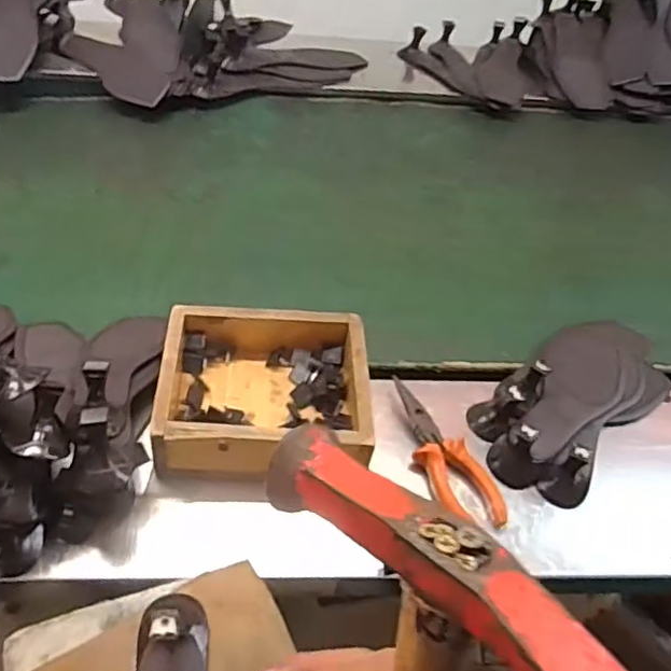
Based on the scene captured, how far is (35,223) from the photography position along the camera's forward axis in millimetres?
760

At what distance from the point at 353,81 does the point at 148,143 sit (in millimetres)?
377

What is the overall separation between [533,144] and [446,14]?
925 mm

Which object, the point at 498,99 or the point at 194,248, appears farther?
the point at 498,99

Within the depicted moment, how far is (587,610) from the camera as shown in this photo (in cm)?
113.8

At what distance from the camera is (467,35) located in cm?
184.9

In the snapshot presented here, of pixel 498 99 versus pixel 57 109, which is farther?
pixel 498 99

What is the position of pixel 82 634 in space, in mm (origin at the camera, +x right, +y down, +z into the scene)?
(-170, 201, 412)

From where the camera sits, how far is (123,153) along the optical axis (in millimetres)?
868

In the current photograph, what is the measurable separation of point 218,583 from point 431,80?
91.7cm

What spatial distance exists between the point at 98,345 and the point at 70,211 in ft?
0.877

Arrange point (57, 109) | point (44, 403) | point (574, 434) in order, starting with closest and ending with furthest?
1. point (44, 403)
2. point (574, 434)
3. point (57, 109)

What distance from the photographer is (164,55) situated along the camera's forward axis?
97.8 centimetres

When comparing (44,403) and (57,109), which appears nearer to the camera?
(44,403)

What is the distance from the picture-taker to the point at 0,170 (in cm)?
82.3

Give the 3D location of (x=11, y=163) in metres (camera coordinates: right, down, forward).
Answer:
(-0.449, -0.239, 0.838)

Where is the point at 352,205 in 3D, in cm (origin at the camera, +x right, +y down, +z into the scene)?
(2.1, -17.4, 84.7)

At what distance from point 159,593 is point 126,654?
4.4cm

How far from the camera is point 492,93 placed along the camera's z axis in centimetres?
106.7

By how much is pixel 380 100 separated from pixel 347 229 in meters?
0.310

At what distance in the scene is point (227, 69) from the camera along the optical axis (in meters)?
0.984

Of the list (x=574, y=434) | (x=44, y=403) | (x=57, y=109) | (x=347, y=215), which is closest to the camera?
(x=44, y=403)

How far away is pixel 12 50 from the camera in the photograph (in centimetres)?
90.3
